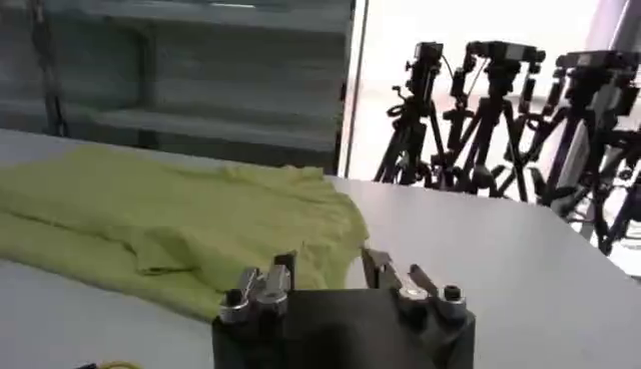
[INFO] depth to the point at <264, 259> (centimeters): 31.4
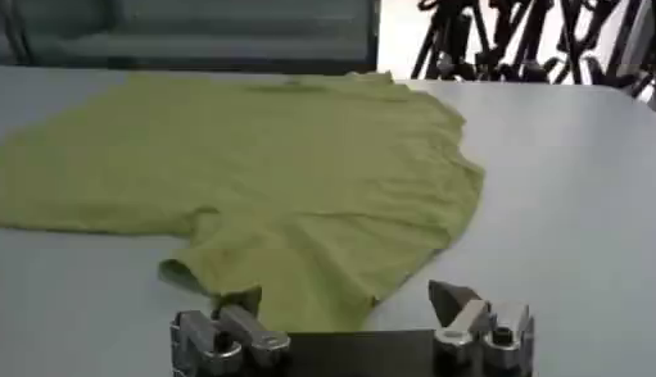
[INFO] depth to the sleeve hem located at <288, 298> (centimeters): 27.2
